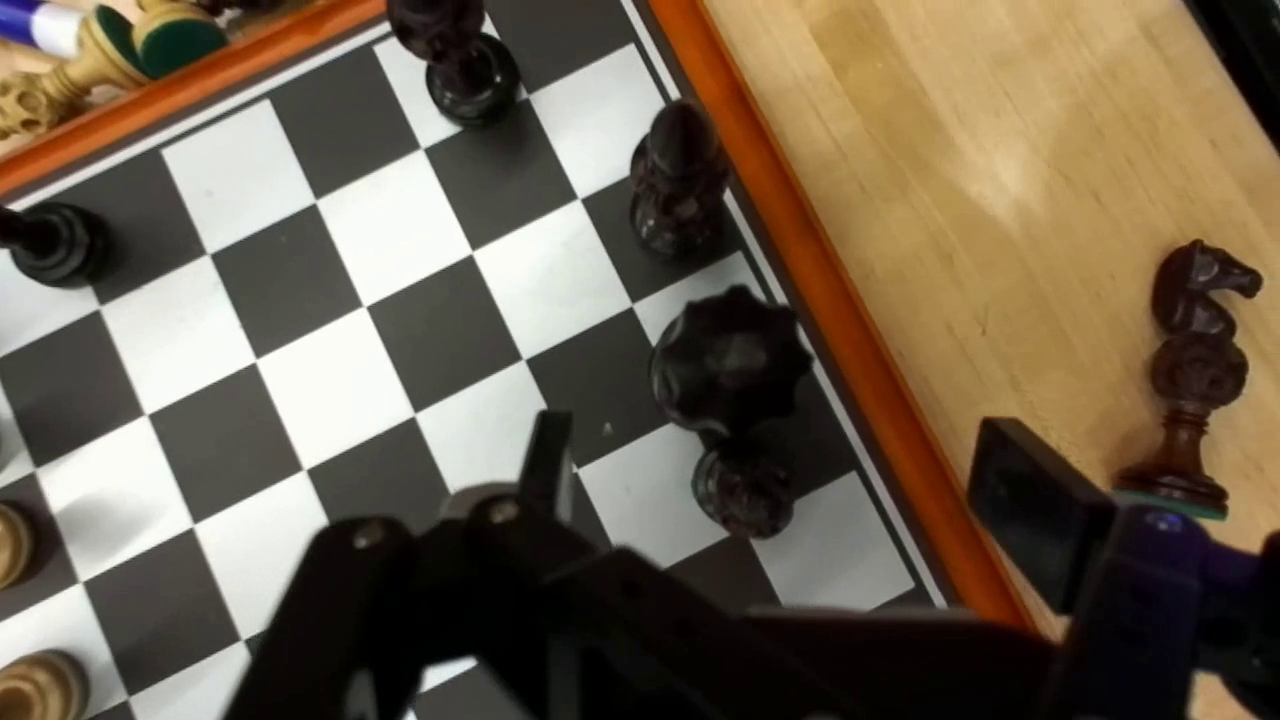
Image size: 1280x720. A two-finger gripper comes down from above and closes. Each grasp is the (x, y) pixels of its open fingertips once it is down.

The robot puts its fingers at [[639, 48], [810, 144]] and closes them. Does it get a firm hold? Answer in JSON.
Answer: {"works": false, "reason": "misses"}

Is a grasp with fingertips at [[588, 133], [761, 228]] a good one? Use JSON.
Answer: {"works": true}

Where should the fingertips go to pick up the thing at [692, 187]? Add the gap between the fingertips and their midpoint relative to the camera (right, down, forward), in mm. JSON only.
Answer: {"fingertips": [[593, 152], [763, 209]], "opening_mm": 47, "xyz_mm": [10, -47, 192]}

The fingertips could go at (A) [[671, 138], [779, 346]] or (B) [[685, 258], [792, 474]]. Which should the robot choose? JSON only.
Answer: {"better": "B", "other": "finger_hits_object"}

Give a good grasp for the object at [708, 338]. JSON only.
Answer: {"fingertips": [[650, 279], [804, 463]]}

